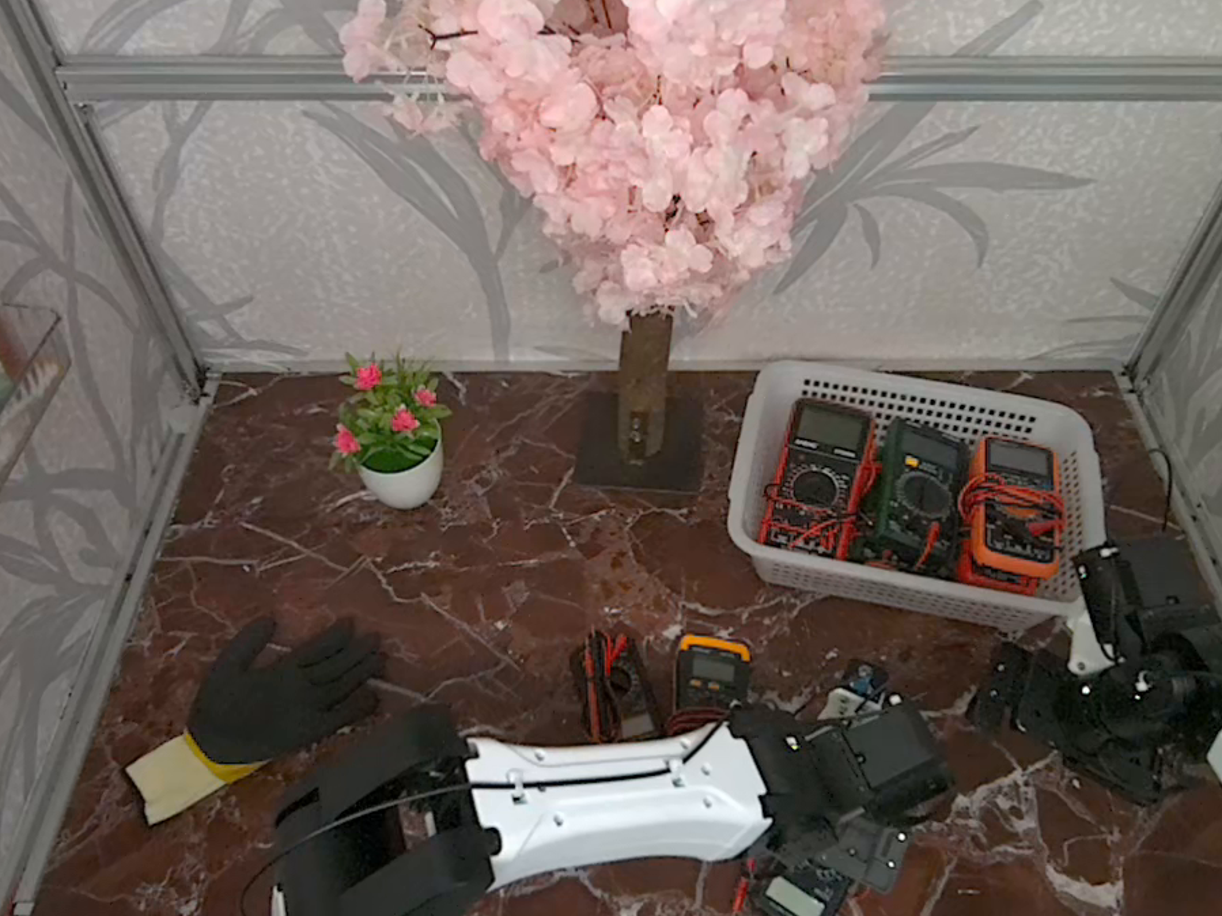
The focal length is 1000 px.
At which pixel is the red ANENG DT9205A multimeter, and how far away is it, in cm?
(820, 496), 100.1 cm
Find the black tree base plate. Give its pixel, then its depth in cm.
(680, 458), 115.5 cm
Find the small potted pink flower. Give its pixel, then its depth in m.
(393, 413), 1.008 m
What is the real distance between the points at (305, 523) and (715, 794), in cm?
68.2
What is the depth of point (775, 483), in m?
1.02
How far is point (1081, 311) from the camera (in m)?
1.21
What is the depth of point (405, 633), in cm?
100.9
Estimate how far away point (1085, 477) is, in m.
1.01
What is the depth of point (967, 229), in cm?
113.4
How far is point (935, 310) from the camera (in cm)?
122.6
